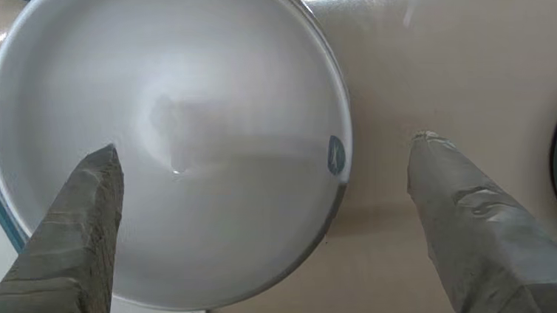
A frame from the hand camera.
<question>Looking at this photo, what's the depth of the top bowl seen at [172, 95], in millimetres? Number only.</question>
<answer>184</answer>
<question>how far is pixel [58, 117] from pixel [292, 72] in real life
Use millimetres. Number only.</question>
<answer>81</answer>
<question>camera to pixel [7, 144] distance pls
Use millimetres. Number only.</question>
<answer>143</answer>
<question>delta depth pixel [58, 117] vs pixel [547, 252], in millimetres? Number only.</question>
<answer>74</answer>
<question>Can you tell how far pixel [439, 121] is from the camera, in millimetres? Number only.</question>
<answer>270</answer>
